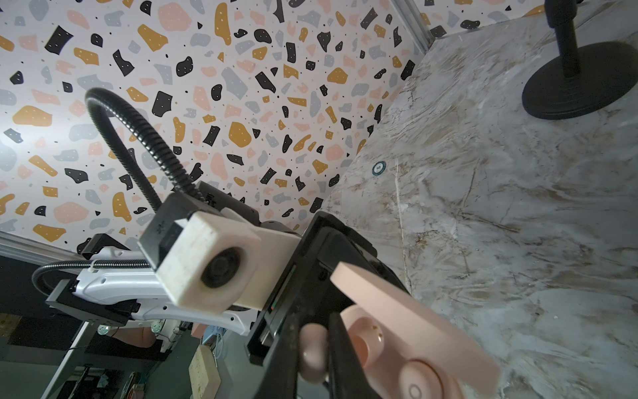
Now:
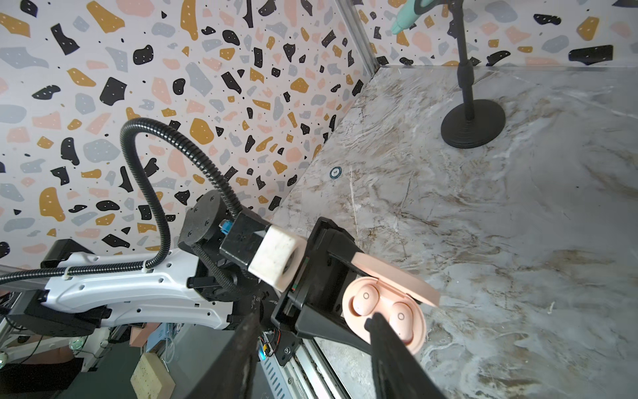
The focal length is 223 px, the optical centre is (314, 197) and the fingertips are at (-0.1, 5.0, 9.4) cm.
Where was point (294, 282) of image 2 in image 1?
[274, 299]
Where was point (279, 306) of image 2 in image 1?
[255, 330]
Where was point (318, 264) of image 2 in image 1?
[303, 276]
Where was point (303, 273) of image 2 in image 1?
[285, 287]
